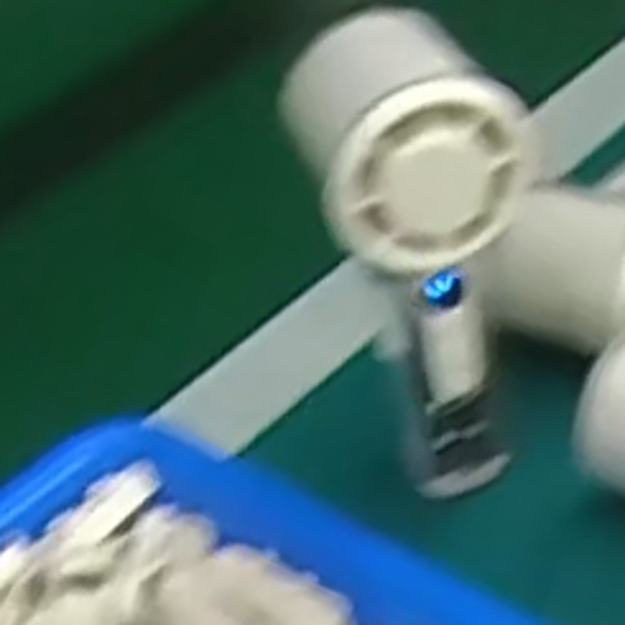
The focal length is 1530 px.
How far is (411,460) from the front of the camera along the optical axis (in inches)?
20.01

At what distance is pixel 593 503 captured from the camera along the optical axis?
48.0 centimetres

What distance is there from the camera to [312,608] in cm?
45.2

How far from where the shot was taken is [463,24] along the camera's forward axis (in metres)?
1.478

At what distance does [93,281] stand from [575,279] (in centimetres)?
26.4

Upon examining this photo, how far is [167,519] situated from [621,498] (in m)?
0.145

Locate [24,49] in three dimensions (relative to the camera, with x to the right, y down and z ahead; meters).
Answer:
(-0.149, -0.136, 0.824)

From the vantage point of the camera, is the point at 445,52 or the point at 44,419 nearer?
the point at 445,52

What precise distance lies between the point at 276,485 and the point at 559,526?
3.63 inches

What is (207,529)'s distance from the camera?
0.490 m

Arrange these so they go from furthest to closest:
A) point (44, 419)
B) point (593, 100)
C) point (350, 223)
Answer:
1. point (593, 100)
2. point (44, 419)
3. point (350, 223)

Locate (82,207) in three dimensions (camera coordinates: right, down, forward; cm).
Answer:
(-10.5, -4.8, 72.4)

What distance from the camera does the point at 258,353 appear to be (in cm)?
61.1

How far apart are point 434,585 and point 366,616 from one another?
23 mm

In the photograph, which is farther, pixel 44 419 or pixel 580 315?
pixel 44 419

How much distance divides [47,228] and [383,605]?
325mm

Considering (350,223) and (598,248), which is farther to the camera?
(598,248)

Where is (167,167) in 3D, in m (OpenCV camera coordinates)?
(-0.069, -0.069, 0.745)

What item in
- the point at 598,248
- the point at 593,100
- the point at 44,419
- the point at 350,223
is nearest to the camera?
the point at 350,223

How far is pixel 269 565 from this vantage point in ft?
1.529

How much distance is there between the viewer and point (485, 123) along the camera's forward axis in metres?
0.416

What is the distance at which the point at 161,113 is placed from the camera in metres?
0.766
